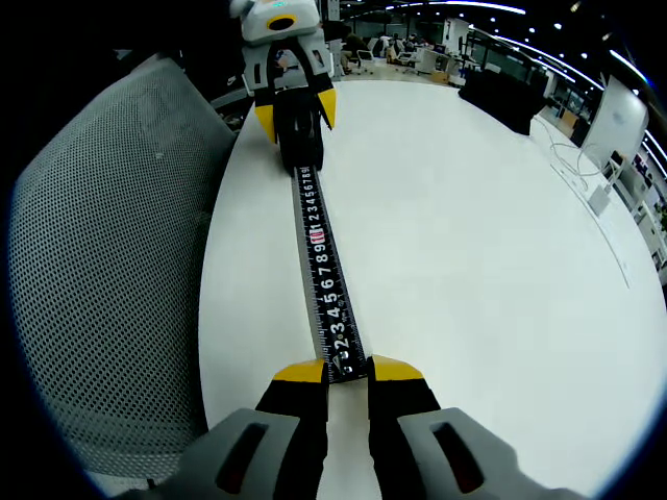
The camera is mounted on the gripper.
The real-world width of the tape measure is close to 2.6 centimeters.
